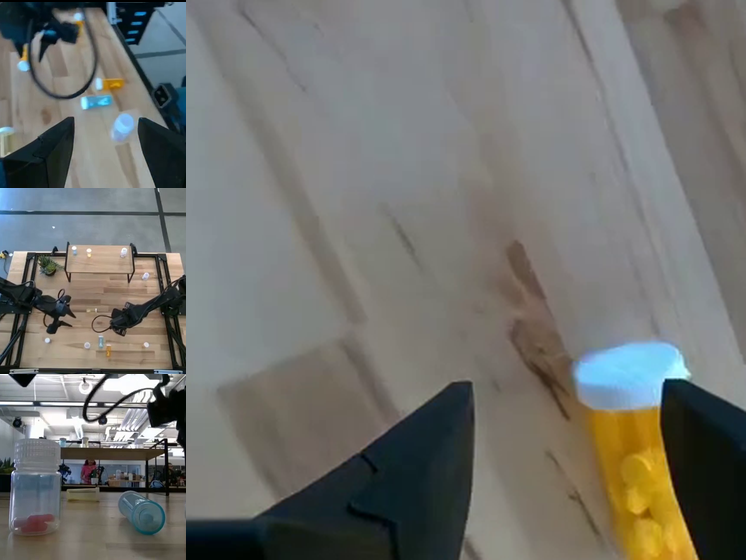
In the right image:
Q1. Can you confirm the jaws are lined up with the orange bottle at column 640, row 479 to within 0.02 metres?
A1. no

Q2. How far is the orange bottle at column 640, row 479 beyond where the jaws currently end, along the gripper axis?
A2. 24 millimetres

